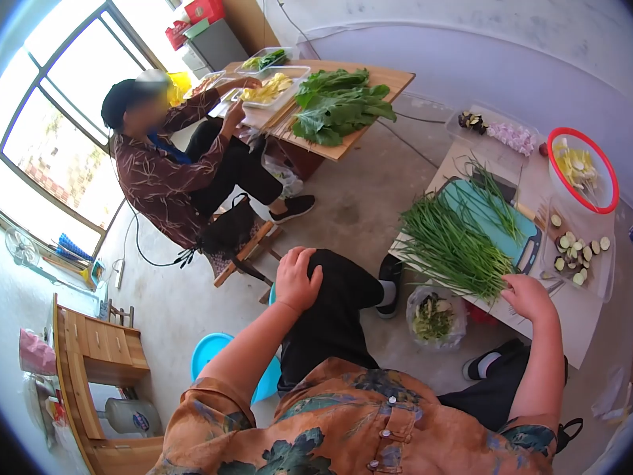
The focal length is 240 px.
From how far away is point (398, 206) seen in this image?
41.05 inches

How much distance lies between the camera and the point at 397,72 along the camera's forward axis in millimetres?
751

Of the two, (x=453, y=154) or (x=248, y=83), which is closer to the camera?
(x=453, y=154)

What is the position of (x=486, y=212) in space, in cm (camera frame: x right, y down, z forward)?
(52.3, -7.2, 61.5)

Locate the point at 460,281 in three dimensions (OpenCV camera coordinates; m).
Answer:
(0.395, 0.125, 0.581)

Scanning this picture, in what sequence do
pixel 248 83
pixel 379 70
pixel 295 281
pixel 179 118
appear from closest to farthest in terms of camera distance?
pixel 295 281 → pixel 379 70 → pixel 179 118 → pixel 248 83

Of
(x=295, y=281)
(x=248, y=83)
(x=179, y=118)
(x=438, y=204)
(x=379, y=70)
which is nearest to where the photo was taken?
(x=295, y=281)

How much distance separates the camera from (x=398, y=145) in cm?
118.3

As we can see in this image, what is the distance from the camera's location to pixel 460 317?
0.721 m

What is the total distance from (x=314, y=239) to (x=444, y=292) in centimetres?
62.2

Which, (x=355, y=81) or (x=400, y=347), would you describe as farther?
(x=400, y=347)

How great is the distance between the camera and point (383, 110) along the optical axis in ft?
2.264

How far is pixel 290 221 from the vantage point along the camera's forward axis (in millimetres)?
1245

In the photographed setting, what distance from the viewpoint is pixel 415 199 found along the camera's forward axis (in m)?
0.743

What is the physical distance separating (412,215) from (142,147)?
936mm

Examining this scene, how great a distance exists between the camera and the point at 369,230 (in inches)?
41.82

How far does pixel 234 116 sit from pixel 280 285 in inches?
27.70

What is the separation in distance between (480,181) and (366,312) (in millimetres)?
621

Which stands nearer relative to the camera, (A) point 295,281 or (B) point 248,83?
(A) point 295,281

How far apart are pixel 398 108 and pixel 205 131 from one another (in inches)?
42.80

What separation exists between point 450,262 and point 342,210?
627 millimetres

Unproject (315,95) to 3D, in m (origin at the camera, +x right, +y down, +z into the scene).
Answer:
(-0.007, -0.454, 0.688)

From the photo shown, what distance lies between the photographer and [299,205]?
1.191m
